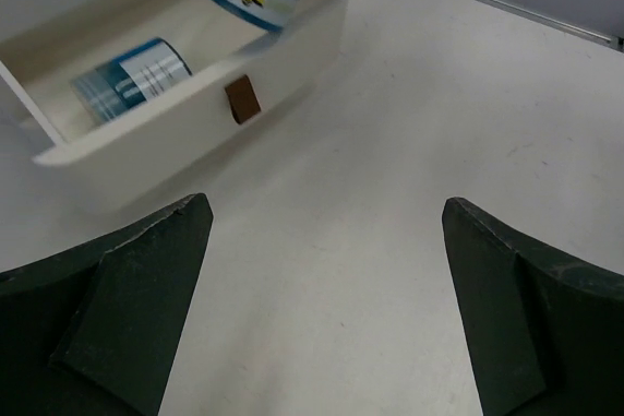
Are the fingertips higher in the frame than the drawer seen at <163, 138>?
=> No.
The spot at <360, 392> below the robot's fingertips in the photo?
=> Yes.
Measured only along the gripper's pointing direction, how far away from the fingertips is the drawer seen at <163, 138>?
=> I'd say 11.9cm.
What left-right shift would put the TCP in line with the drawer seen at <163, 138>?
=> Close to 12.0cm to the left.
